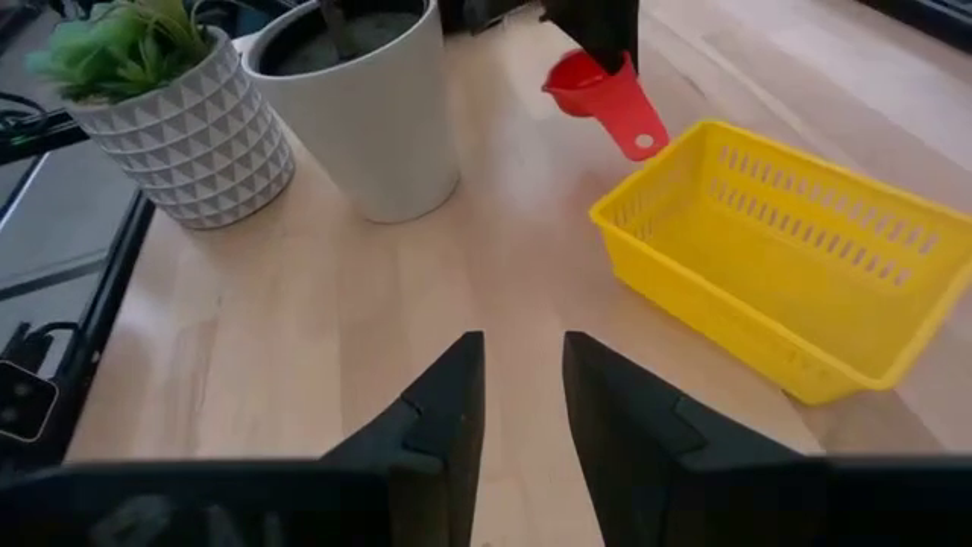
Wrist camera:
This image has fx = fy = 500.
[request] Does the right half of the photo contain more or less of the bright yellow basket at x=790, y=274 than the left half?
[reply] more
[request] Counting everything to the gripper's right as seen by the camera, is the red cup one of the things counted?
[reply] yes
